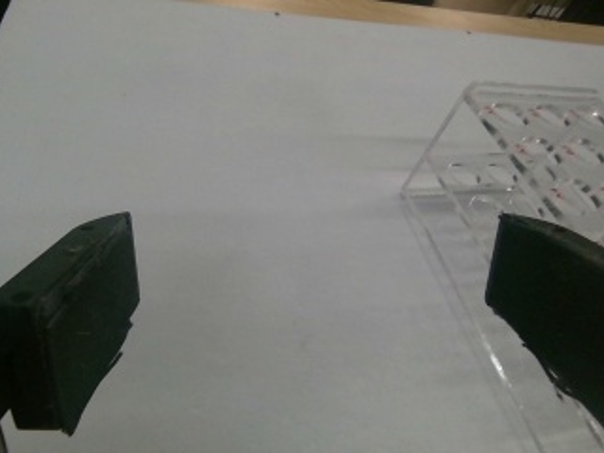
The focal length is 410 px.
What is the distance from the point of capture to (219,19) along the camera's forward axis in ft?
1.061

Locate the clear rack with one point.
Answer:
[550,161]

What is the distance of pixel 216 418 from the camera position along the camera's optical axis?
14.2cm

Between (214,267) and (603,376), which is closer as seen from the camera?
(603,376)

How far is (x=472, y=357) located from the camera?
0.187 meters

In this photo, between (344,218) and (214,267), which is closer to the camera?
(214,267)

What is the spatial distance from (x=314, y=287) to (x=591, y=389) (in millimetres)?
120

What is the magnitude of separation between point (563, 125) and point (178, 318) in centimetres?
19.0

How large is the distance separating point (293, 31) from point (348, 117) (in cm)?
11.4

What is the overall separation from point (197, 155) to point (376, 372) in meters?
0.142

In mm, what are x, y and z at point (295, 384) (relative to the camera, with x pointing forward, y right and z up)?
(158, -3, -61)

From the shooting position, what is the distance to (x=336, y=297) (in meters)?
0.188

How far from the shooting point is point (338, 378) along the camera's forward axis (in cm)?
16.4

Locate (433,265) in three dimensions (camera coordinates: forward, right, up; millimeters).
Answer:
(216, 67, -20)

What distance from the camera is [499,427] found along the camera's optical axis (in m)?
0.169

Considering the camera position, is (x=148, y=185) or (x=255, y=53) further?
(x=255, y=53)

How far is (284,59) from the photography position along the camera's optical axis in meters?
0.308

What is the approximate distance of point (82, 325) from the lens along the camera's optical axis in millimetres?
68
